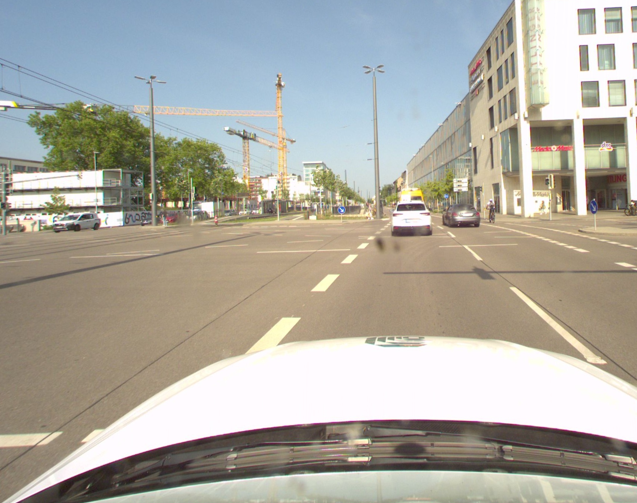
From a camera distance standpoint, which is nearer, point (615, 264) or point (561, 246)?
point (615, 264)

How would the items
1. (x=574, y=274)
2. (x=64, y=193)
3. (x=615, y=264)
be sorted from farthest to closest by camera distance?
(x=64, y=193), (x=615, y=264), (x=574, y=274)

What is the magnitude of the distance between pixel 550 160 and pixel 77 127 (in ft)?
247

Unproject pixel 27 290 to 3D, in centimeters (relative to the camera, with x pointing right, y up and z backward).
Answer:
(-508, -60, -791)

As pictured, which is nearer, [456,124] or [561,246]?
[561,246]

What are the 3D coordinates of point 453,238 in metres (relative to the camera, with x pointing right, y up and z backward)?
(5.38, 0.47, -13.76)

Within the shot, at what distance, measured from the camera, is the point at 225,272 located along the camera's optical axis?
28.9 feet

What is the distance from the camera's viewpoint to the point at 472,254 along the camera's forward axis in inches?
378

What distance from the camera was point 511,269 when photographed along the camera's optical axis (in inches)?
289

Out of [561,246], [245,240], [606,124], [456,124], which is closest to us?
[561,246]

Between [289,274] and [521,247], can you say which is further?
[521,247]

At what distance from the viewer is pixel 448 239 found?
13.4 metres

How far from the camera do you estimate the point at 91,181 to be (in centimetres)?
6264

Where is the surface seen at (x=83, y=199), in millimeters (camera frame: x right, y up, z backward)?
(-34756, 8468, -63252)

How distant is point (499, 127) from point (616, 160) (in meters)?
12.4

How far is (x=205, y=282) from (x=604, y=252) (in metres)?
9.93

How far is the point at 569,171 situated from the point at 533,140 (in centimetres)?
498

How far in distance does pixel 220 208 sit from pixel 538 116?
41.8m

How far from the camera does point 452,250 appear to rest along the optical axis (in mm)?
10429

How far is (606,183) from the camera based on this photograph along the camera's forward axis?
38736mm

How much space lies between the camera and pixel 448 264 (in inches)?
326

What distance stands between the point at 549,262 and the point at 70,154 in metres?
83.9

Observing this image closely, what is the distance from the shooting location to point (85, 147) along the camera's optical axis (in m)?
69.8
